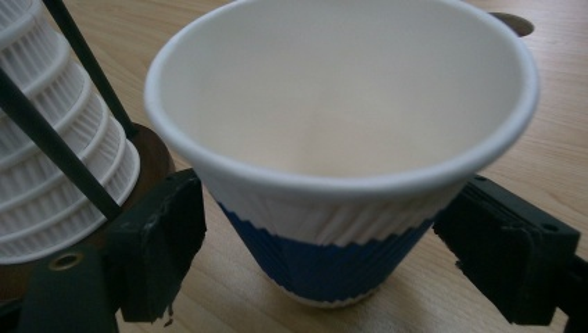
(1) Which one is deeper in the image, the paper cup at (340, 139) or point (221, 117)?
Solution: paper cup at (340, 139)
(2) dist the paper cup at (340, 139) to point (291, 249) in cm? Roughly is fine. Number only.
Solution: 7
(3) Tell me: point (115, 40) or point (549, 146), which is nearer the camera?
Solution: point (549, 146)
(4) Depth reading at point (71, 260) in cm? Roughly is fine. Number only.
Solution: 6
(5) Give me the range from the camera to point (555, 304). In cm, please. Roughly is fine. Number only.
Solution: 6
